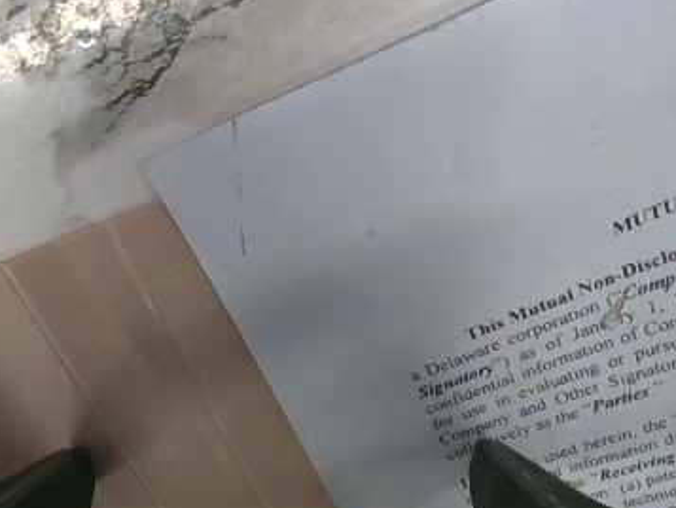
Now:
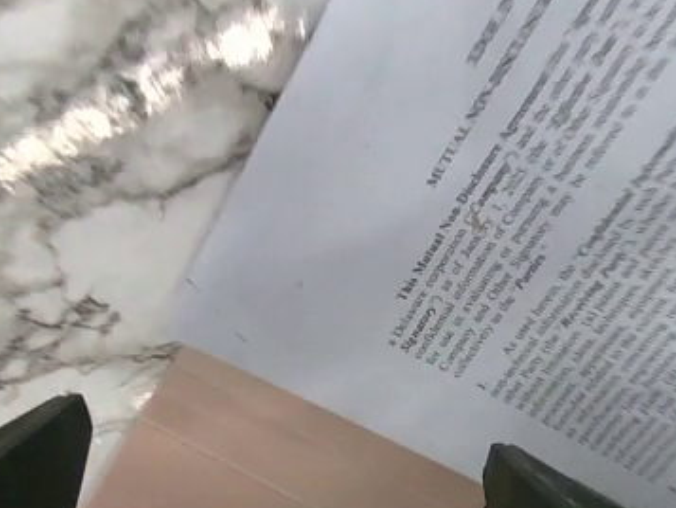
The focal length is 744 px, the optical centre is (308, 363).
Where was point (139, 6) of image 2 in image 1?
out of view
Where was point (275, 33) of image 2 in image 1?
out of view
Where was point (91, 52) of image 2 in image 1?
out of view
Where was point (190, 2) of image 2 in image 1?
out of view
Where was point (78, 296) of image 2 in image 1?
out of view
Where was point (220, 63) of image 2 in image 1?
out of view
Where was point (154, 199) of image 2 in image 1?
out of view
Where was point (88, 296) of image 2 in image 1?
out of view
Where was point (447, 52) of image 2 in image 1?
out of view
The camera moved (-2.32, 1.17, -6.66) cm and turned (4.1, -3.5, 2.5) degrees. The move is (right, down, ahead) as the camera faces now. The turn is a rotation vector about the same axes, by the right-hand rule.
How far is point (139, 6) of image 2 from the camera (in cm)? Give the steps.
Same point in image 1: out of view, so can't triangulate
Estimated depth ≈ 17.2 cm
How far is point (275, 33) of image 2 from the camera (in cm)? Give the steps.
Same point in image 1: out of view, so can't triangulate
Estimated depth ≈ 17.3 cm
